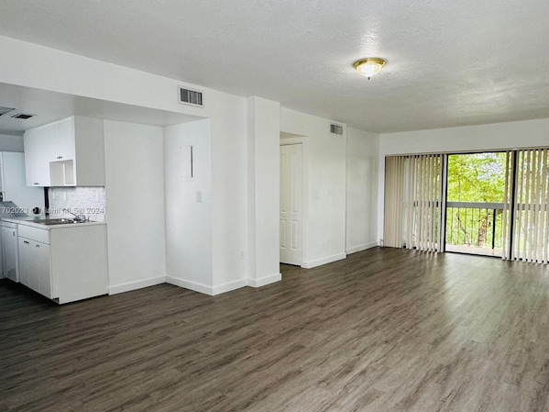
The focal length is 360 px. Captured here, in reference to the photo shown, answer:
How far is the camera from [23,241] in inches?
199

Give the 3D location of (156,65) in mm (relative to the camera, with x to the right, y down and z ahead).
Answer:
(-1233, -1463, 3778)

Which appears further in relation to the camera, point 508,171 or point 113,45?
point 508,171

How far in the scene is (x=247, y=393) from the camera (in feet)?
8.37

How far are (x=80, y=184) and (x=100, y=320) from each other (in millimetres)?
1760

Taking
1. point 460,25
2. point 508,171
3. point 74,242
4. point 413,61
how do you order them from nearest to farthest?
1. point 460,25
2. point 413,61
3. point 74,242
4. point 508,171

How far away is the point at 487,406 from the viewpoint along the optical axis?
2.35 m

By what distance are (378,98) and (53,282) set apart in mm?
4939

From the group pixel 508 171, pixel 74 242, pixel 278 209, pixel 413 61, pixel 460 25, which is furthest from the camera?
pixel 508 171

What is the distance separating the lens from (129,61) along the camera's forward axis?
3.67m

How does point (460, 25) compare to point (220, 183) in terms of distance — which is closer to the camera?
point (460, 25)

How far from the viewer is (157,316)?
162 inches

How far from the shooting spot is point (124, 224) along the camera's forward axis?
5067 mm

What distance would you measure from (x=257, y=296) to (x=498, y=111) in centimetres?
498

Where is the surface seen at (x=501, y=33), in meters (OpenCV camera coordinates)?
(1.88, -1.43, 2.96)

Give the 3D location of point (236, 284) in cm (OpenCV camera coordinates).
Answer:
(-54, 114, 514)

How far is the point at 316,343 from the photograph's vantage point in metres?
3.34

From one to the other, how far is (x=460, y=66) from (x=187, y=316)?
404 centimetres

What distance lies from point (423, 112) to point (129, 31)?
15.9ft

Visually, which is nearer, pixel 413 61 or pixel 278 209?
pixel 413 61

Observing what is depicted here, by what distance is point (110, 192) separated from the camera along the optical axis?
491 cm

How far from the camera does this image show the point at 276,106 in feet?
17.6

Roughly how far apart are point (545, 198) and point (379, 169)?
11.0ft
